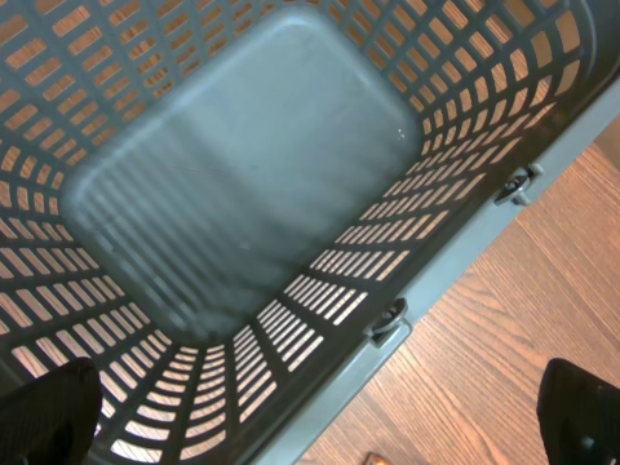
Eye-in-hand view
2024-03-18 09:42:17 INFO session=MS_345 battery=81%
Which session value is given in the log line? The session value is MS_345.
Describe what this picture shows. The picture looks down into an empty grey plastic laundry-style basket with slotted sides on a brown wood-grain floor, with dark gripper tips at the lower left and right edges.
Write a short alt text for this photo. An empty plastic basket with slotted sides sits on a wood-grain surface.
How far is the grey basket at (454, 129) from me, looking through this camera? (in meters) 0.420 m.
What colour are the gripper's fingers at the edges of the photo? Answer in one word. Black
How far is point (248, 390) from where the picture was taken? (in meters) 0.266 m.
